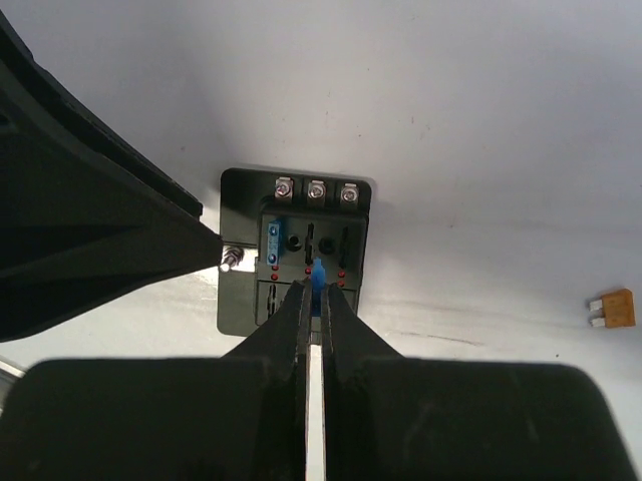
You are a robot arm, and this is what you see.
**Question:** Report the depth value at the surface at (622, 141). (Unit: m) A rough figure will do.
**Answer:** 0.17 meters

**Question:** Between the surface at (310, 201) and the surface at (150, 182), what's closest to the camera?
**Answer:** the surface at (150, 182)

**Question:** camera to the surface at (535, 218) distance pls
(Unit: m) A rough figure will do.
**Answer:** 0.19 meters

**Question:** Compare the depth of the surface at (252, 437) and the surface at (0, 276); which is closer to the camera?
**Answer:** the surface at (252, 437)

**Question:** Can you estimate how far the surface at (150, 182) is from the surface at (310, 201)? (Unit: m) A rough figure will do.
**Answer:** 0.07 meters

